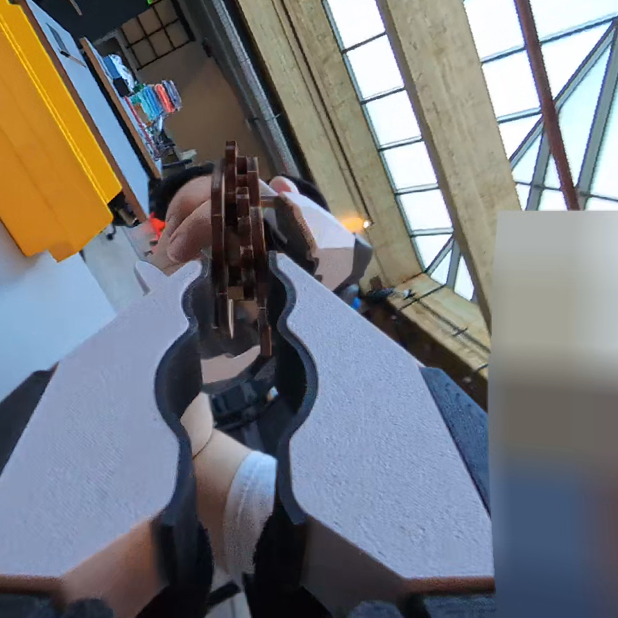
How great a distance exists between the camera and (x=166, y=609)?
0.356m

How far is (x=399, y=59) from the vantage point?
457.9 centimetres

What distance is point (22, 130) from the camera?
50.0 centimetres

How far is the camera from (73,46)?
90.92 inches

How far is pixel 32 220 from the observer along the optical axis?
1.752 feet

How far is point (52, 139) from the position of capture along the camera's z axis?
1.666 ft

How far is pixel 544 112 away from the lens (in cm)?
523.1
